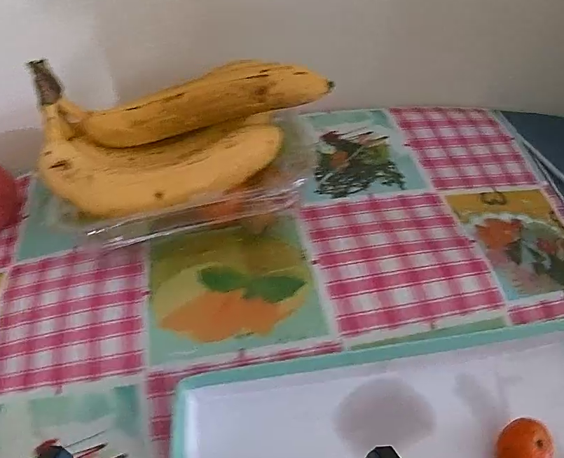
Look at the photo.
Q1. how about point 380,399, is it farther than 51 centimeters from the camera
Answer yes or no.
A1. No

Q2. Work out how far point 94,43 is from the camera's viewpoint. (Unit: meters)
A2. 0.337 meters

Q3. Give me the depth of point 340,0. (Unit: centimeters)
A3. 35.4 centimeters

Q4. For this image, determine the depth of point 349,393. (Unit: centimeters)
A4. 23.2 centimeters

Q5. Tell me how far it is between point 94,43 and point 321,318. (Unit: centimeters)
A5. 30.3 centimeters

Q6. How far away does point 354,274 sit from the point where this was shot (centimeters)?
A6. 28.8 centimeters

